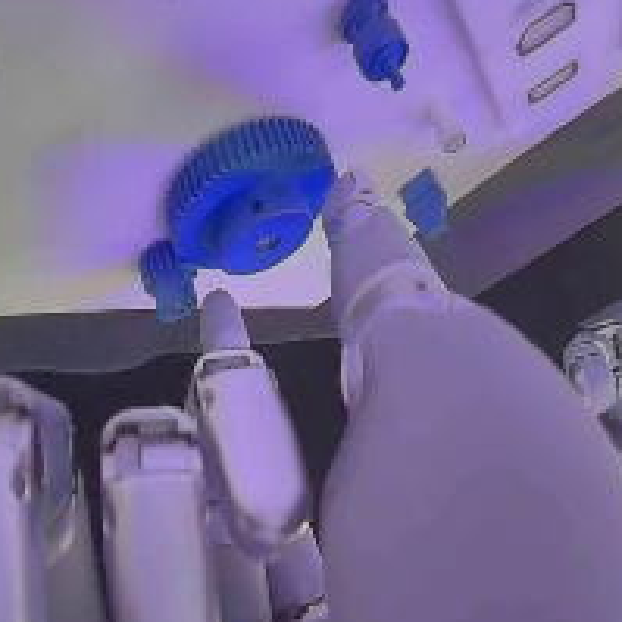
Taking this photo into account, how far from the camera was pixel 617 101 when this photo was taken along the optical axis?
0.204 metres

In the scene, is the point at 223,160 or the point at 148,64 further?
the point at 223,160

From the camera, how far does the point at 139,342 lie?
0.232m

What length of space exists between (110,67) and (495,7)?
0.104 m

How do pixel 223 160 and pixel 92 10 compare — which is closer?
pixel 92 10

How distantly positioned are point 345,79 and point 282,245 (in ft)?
0.170

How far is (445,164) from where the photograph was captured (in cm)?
20.2

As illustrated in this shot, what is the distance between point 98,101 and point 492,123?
0.167m

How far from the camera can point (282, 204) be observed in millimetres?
133

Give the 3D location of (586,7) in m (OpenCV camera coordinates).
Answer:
(0.094, -0.089, 0.117)

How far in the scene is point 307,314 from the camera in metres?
0.329

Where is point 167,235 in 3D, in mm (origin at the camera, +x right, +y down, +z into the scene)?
(-53, -23, 151)

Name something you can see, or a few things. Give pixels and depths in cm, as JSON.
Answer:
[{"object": "short blue peg", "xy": [367, 23], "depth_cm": 9.9}]

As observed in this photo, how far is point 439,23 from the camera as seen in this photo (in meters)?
0.116

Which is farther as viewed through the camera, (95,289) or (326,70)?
(95,289)

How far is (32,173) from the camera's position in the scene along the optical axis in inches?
3.81

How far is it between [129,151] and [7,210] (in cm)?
3.8

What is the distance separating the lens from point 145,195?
129mm
